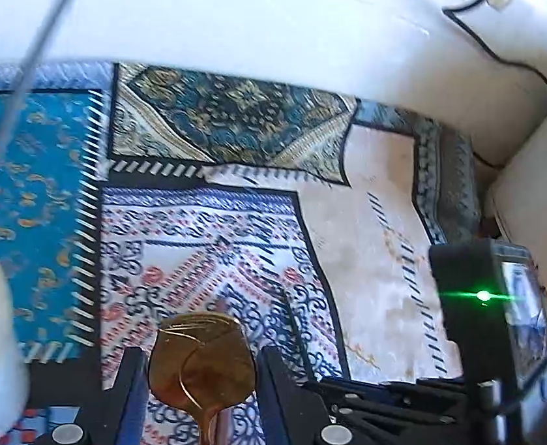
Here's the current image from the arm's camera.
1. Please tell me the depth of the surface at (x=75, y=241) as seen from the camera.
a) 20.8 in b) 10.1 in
b)
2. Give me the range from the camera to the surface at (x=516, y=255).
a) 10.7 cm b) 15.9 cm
b)
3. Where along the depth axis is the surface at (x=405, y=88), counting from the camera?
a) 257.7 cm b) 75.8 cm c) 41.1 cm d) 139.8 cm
c)
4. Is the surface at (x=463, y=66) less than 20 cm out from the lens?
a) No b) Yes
a)
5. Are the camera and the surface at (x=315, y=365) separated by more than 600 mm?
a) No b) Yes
a)
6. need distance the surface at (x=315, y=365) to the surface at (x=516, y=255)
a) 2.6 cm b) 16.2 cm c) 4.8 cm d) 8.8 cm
b)
